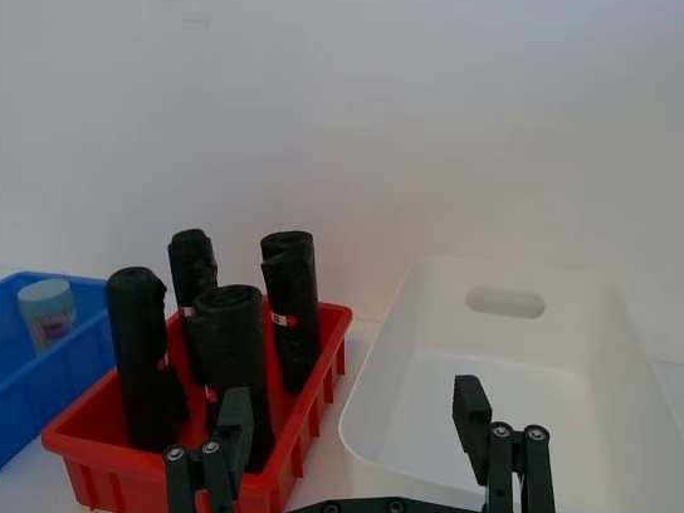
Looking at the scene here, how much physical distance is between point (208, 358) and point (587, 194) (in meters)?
0.39

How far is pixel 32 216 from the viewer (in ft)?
2.35

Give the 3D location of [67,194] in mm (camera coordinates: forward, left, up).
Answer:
(681, 382, 87)

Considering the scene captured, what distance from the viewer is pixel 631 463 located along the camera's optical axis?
0.35 meters

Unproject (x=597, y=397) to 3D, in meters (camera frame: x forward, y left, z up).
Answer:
(0.446, -0.230, -0.127)

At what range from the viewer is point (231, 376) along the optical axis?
34.7 cm

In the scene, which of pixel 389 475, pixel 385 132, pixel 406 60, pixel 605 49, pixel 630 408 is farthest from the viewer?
pixel 385 132

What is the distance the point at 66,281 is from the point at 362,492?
425 mm

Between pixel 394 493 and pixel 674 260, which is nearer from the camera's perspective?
pixel 394 493

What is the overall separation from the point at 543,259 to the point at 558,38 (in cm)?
22.1

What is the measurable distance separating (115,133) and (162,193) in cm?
9.4

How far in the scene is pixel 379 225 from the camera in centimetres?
56.9

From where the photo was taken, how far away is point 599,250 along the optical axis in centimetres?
51.0

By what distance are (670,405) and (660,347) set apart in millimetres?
272

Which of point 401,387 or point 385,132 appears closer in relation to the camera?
point 401,387

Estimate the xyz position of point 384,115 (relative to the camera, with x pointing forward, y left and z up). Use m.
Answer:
(0.517, -0.044, 0.149)

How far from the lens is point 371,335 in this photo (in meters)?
0.60

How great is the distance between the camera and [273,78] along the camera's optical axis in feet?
1.76

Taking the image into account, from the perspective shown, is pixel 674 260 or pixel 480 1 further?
pixel 674 260

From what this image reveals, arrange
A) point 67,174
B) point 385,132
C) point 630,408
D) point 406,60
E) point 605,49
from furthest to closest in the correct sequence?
1. point 67,174
2. point 385,132
3. point 406,60
4. point 605,49
5. point 630,408

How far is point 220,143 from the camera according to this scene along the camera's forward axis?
0.58 metres

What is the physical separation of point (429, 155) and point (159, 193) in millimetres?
350

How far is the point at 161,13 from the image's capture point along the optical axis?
54.3 cm
